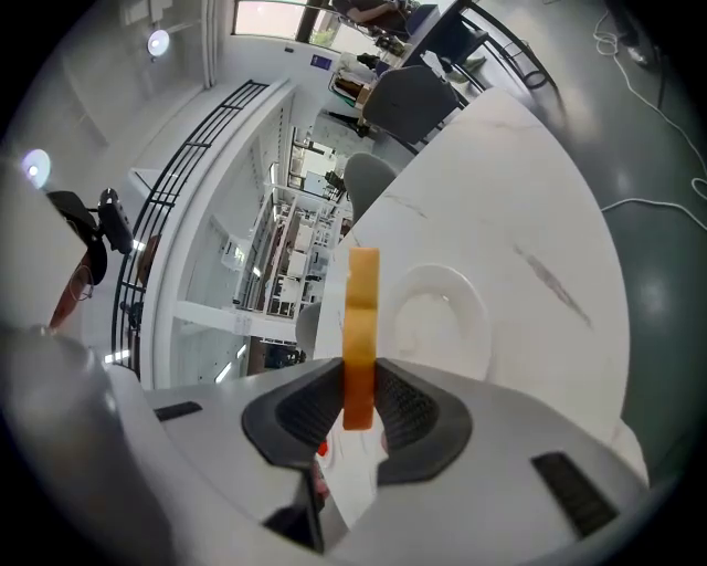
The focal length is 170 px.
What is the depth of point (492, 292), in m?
0.10
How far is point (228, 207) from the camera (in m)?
2.59
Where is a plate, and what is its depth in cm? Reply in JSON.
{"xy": [447, 322], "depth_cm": 13.1}
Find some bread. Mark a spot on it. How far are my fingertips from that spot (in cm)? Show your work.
Where the fingertips would meet: pixel (346, 355), depth ≈ 10.7 cm
Bread: pixel (361, 311), depth ≈ 10.4 cm
Ahead = object depth - fingertip depth = 10.4 - 10.7 = -0.3 cm
Right of the fingertips ≈ 1.0 cm
Down from the fingertips ≈ -3.2 cm
Total distance = √(ahead² + right² + down²) = √((-0.3)² + 1.0² + (-3.2)²) = 3.4 cm
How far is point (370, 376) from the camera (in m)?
0.10
